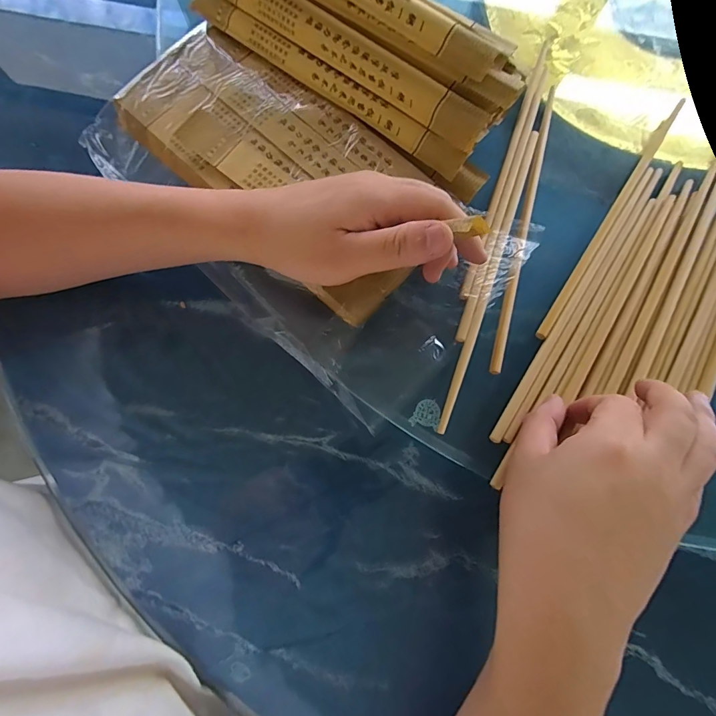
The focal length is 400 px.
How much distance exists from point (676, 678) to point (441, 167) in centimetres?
39.9

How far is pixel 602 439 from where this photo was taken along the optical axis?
0.654 feet

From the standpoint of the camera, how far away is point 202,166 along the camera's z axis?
0.302 metres

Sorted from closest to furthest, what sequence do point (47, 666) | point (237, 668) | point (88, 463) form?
point (47, 666) → point (237, 668) → point (88, 463)

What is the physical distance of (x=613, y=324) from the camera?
11.31 inches

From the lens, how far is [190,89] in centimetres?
31.3

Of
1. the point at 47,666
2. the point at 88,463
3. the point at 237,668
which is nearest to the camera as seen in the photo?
the point at 47,666

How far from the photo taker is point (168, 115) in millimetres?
310

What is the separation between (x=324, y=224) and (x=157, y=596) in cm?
28.2

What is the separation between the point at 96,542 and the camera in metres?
0.293

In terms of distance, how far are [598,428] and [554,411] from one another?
1.78 inches

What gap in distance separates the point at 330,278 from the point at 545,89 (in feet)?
0.900

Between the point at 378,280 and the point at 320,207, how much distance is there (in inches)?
2.78

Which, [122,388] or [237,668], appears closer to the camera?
[237,668]

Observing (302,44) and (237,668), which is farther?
(302,44)

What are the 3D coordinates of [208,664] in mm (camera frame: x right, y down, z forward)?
(-103, 212, 274)

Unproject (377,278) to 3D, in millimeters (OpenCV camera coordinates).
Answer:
(13, -56, 277)

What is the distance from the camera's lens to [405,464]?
30.8 centimetres

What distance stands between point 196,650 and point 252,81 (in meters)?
0.431

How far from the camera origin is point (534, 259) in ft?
1.015

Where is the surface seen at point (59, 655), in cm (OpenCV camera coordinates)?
(-15.3, 15.2, 20.3)

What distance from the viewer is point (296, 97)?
0.317 m

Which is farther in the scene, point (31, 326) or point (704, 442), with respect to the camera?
point (31, 326)
